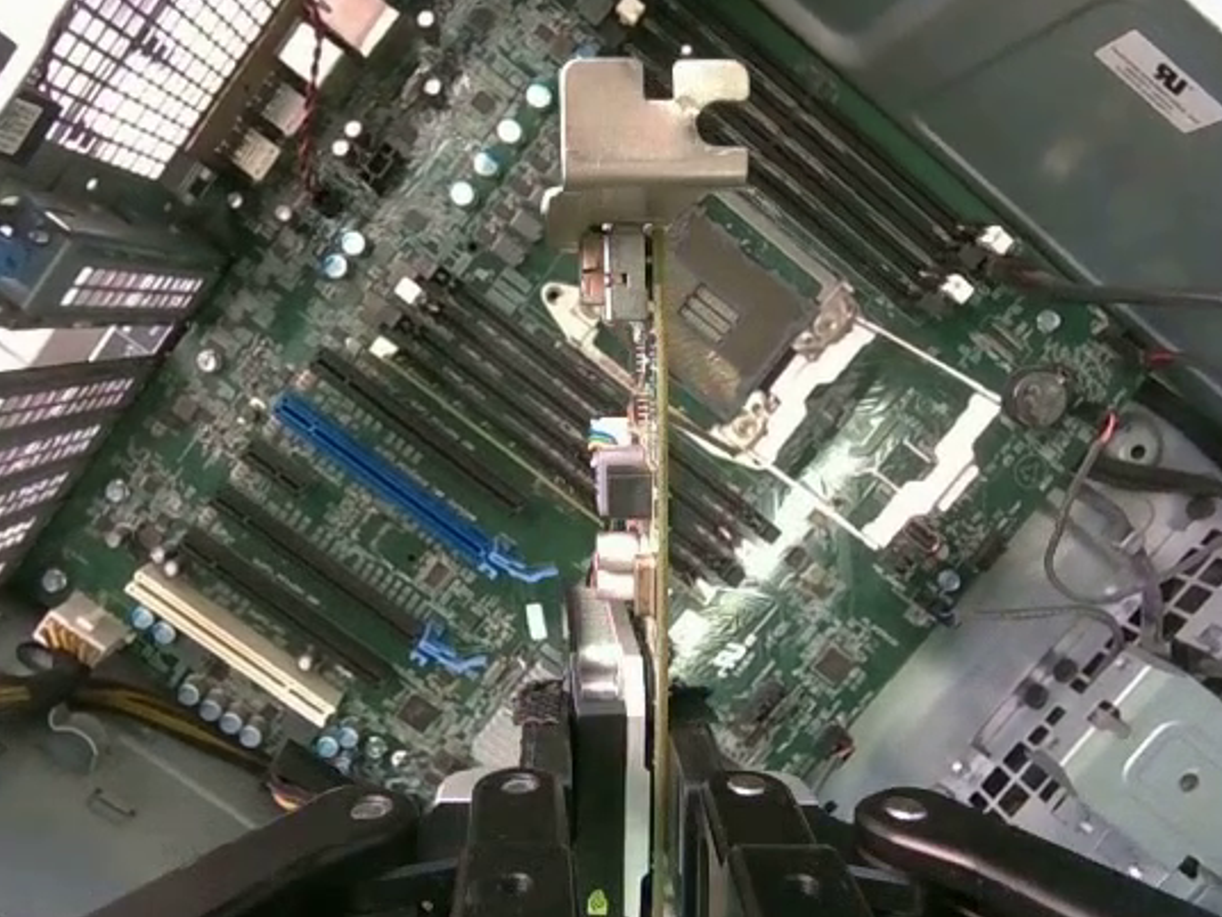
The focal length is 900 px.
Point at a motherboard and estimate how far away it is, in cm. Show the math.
Location: (347, 471)
Edges: (329, 758), (822, 65)
Apparent span = √((822 − 329)² + (758 − 65)²) = 850 px
True span ≈ 30.4 cm
Depth = focal length × true span / apparent span = 900 × 30.4 / 850 = 32.2 cm
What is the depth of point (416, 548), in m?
0.327
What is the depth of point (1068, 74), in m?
0.227
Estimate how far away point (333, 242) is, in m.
0.310
